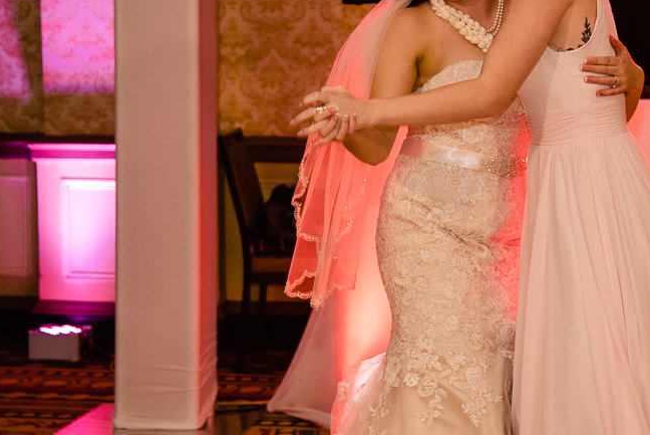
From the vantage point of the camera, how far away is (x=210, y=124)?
415 cm

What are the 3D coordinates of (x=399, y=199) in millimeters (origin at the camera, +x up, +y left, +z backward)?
(42, -173, -2484)

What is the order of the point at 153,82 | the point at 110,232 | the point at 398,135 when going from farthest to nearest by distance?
1. the point at 110,232
2. the point at 153,82
3. the point at 398,135

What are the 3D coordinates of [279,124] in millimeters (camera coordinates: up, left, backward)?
(516, 250, -5966)

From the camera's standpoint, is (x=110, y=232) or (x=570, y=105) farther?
(x=110, y=232)

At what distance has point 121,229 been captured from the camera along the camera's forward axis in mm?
4129

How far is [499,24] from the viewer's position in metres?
2.54

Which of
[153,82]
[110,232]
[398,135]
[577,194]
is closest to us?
[577,194]

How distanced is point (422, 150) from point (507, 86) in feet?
1.49

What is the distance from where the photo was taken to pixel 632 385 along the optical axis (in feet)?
6.92

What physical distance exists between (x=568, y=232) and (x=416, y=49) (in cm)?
59

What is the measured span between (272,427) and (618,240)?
245 centimetres

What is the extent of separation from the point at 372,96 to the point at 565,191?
0.57 metres

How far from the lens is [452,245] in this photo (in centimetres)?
245

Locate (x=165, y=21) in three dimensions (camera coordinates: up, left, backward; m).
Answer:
(0.73, 0.59, -4.02)

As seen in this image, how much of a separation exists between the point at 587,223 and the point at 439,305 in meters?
0.43

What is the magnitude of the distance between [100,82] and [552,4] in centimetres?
416

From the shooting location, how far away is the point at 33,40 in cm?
626

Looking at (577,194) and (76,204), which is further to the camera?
(76,204)

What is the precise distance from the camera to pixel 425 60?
2.48 metres

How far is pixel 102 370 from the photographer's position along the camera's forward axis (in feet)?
18.0

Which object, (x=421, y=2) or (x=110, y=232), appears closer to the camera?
(x=421, y=2)

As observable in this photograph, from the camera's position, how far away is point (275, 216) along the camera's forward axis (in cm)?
530
